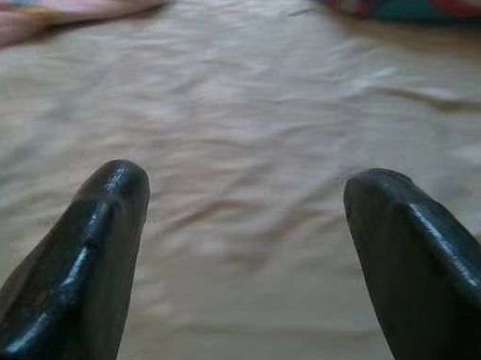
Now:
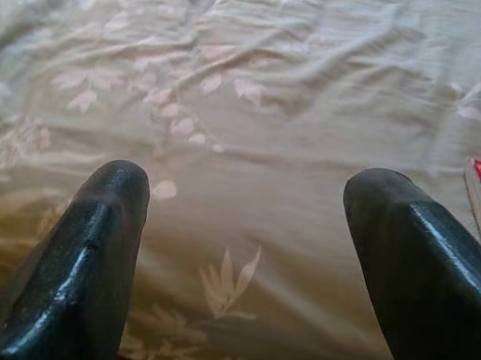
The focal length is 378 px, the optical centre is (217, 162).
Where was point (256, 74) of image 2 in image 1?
[221, 225]
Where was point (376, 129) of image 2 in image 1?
[335, 282]
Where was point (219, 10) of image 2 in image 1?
[185, 153]
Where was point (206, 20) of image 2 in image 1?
[172, 164]
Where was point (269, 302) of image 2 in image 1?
out of view
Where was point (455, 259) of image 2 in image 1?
on the gripper
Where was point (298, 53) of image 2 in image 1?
[259, 199]
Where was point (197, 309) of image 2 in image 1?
out of view
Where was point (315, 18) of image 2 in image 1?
[275, 157]
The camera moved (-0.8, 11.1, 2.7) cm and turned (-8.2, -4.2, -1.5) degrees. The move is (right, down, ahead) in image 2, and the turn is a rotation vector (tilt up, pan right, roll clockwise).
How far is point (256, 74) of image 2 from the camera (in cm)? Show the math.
In image 1: (221, 225)
Lens distortion: small
Corrected for the turn = (221, 225) rotated by (8.2, 4.2, 1.5) degrees = (248, 171)
Shift in y = 171 - 74 = 97 px
Pixels from centre = 171 - 162 = 9 px
Depth = (focal length * move down - pixels from centre * move ahead) / shift = (378 * 11.1 - 9 * 2.7) / 97 = (4195.8 - 24.3) / 97 = 4171.5 / 97 = 43.0 cm
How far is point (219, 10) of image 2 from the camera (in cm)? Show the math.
In image 1: (185, 153)
Lens distortion: small
Corrected for the turn = (185, 153) rotated by (8.2, 4.2, 1.5) degrees = (214, 98)
Shift in y = 98 - 10 = 88 px
Pixels from centre = 98 - 162 = -64 px
Depth = (focal length * move down - pixels from centre * move ahead) / shift = (378 * 11.1 - (-64) * 2.7) / 88 = (4195.8 - (-172.8)) / 88 = 4368.6 / 88 = 49.6 cm
